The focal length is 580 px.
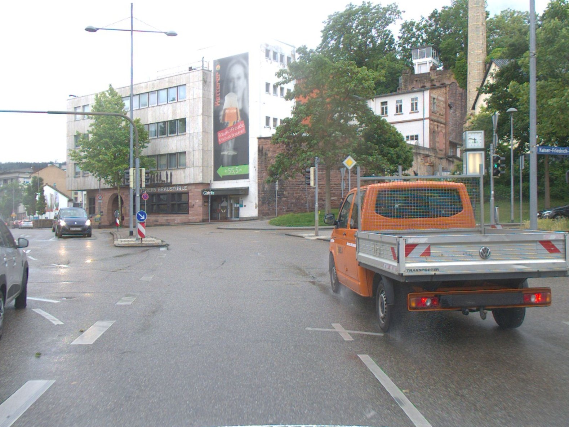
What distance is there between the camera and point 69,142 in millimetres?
72194

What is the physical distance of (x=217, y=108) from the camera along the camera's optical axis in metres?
58.7

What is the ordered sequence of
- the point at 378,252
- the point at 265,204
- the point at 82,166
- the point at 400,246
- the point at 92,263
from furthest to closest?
1. the point at 82,166
2. the point at 265,204
3. the point at 92,263
4. the point at 378,252
5. the point at 400,246

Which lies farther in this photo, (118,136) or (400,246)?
(118,136)

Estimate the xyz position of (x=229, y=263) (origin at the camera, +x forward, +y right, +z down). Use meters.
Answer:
(16.39, -1.56, 1.35)

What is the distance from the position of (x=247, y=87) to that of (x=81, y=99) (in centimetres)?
2563

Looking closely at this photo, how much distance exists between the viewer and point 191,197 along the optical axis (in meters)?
59.5

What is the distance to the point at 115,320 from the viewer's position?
810cm

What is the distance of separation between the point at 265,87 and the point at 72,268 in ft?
140

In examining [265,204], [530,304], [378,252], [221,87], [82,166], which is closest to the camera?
[530,304]

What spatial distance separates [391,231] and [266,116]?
4874cm

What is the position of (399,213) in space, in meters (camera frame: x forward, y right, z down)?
(8.25, 1.62, 0.00)

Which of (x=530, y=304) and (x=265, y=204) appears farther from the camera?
(x=265, y=204)

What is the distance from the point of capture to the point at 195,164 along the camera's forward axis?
2309 inches

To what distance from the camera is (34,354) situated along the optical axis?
20.6 feet

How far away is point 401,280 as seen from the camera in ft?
22.4

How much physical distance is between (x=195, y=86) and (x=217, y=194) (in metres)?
10.8

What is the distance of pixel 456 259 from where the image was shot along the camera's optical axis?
6.09m

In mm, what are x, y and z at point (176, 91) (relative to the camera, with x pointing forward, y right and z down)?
(60487, -11271, -12101)

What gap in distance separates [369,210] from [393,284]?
72.2 inches

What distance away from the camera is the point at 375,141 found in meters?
43.0

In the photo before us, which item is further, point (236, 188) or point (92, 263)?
point (236, 188)

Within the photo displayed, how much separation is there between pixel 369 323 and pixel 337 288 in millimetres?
849
